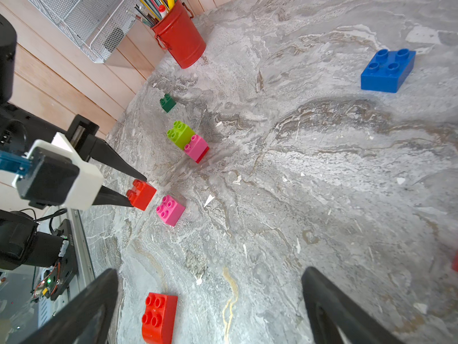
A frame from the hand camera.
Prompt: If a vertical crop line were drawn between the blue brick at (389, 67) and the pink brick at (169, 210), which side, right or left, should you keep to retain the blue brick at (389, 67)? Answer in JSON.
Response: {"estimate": "right"}

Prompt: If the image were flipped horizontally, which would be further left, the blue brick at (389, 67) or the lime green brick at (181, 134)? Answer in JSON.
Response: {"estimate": "the blue brick"}

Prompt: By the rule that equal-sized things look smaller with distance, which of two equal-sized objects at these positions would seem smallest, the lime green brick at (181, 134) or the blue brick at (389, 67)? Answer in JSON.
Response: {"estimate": "the lime green brick"}

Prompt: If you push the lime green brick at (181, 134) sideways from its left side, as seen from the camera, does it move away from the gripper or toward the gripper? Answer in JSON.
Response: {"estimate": "toward the gripper"}

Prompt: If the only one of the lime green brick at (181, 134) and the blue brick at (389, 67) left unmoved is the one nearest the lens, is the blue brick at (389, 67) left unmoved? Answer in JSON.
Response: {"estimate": "yes"}

